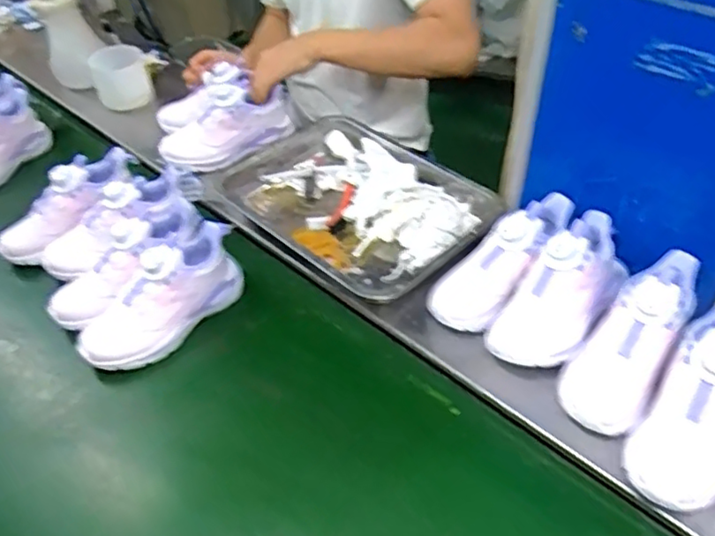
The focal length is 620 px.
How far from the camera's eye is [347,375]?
0.74 m

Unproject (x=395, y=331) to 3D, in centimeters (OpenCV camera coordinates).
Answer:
(4.7, 8.0, 78.3)

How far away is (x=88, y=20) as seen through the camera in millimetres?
1205

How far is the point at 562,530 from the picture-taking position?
2.004 ft

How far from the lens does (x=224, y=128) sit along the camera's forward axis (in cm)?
98.5

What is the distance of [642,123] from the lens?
2.150 ft

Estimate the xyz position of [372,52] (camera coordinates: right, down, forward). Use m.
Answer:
(0.022, -0.328, 0.947)

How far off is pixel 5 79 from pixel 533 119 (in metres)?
1.00

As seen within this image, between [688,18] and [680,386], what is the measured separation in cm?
34.2

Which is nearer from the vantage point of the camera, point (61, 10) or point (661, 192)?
point (661, 192)

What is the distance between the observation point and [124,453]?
2.279ft

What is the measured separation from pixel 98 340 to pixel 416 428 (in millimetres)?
400

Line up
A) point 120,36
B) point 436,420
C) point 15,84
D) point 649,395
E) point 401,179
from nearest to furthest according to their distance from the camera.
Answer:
1. point 649,395
2. point 436,420
3. point 401,179
4. point 15,84
5. point 120,36

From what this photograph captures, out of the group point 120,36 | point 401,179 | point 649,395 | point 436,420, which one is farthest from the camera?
point 120,36

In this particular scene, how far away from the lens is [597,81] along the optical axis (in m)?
0.66

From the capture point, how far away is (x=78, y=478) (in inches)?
26.83

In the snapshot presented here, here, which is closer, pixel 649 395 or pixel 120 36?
pixel 649 395

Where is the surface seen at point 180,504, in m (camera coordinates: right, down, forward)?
(-0.191, 0.255, 0.671)

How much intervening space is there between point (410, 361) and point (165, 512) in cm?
31.9

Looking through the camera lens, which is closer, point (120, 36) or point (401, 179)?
point (401, 179)

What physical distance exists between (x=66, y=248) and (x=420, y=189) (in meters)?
0.51

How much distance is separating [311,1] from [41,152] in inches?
22.11

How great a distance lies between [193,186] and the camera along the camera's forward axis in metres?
0.95
